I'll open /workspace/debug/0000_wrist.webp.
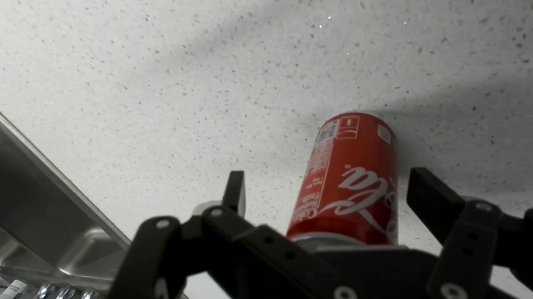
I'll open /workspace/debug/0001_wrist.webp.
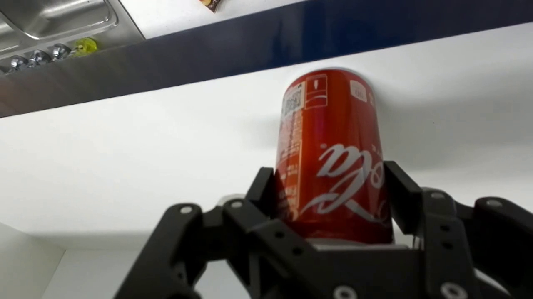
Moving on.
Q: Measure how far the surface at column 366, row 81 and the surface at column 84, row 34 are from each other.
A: ~108.2 centimetres.
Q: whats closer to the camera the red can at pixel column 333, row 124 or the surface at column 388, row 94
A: The red can at pixel column 333, row 124.
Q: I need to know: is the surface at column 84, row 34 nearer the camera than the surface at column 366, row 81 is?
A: No.
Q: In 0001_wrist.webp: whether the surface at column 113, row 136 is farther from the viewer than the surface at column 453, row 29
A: Yes.
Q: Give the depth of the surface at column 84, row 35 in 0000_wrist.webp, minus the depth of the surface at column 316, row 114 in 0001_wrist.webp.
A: 9.1 centimetres.
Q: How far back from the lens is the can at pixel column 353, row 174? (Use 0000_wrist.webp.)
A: ~16.6 centimetres.
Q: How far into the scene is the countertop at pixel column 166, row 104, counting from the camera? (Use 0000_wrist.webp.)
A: ~26.0 centimetres.
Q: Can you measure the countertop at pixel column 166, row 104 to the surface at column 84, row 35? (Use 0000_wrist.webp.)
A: ~8.1 centimetres.
